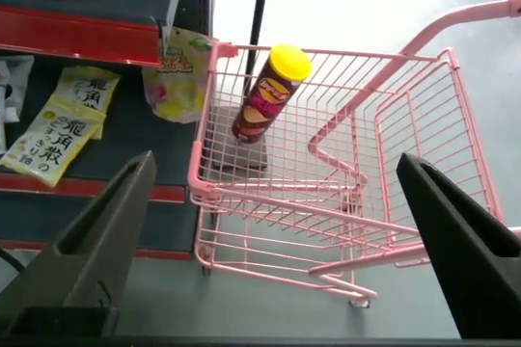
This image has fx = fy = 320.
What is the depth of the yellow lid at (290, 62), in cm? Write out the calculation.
Real span ~ 6.5 cm
Edges: (271, 52), (309, 72)
Apparent span = sqrt((309 - 271)**2 + (72 - 52)**2) = 43 px
Distance from the camera = focal length * real span / apparent span = 320 * 6.5 / 43 = 48.4 cm
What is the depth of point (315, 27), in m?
1.803
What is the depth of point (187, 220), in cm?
103.9
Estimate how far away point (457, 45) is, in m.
1.879
